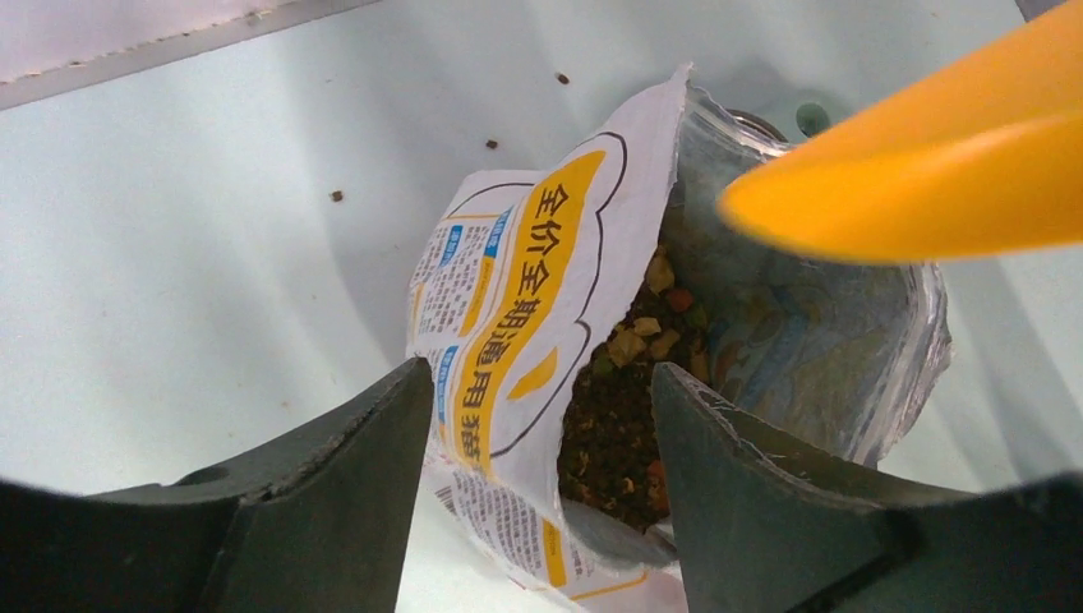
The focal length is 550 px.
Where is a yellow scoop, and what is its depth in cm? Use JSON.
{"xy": [938, 179], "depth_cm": 9.2}
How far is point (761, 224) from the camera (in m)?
0.118
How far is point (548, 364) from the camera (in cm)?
17.5
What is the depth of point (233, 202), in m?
0.434
